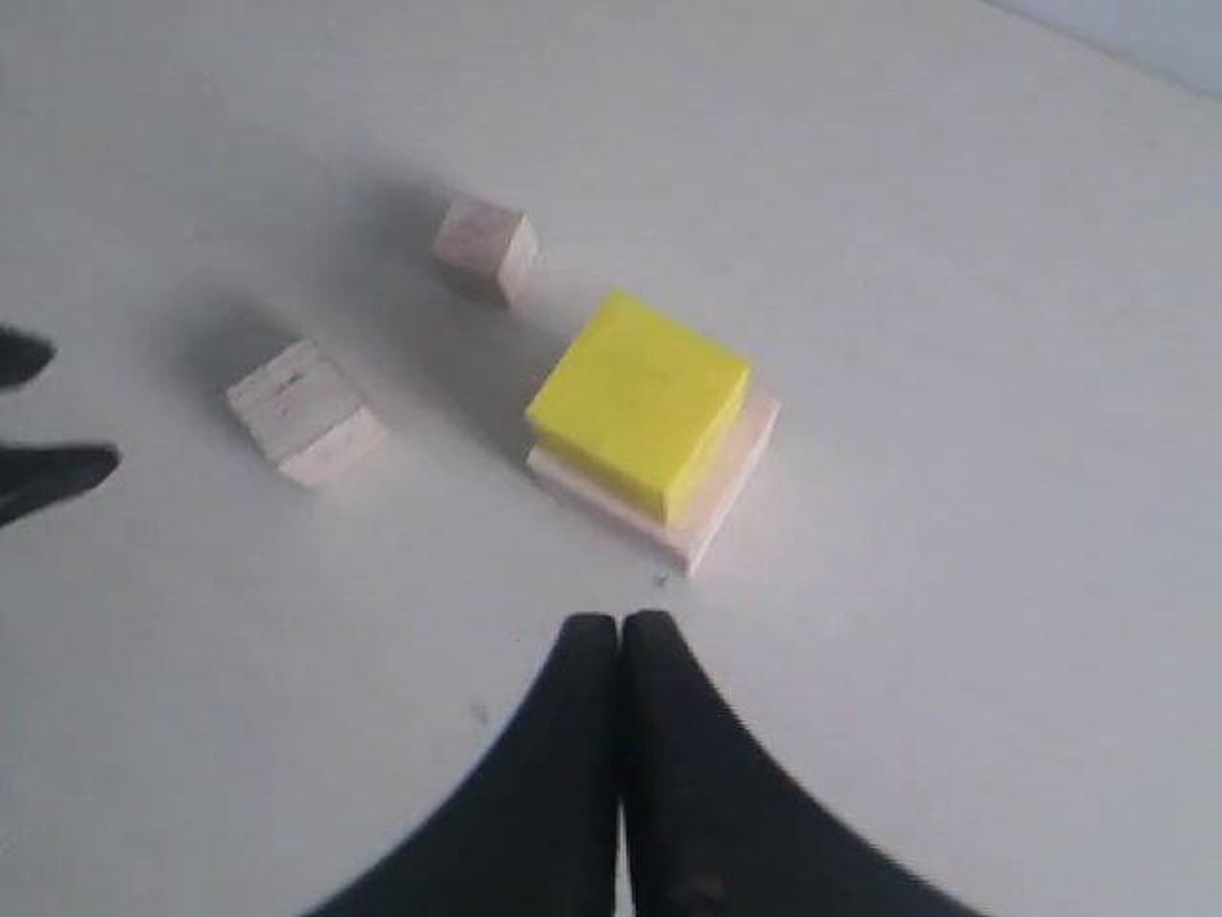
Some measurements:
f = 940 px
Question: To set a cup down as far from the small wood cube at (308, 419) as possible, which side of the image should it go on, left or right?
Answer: right

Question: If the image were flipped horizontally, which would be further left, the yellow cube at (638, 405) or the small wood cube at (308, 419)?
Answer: the yellow cube

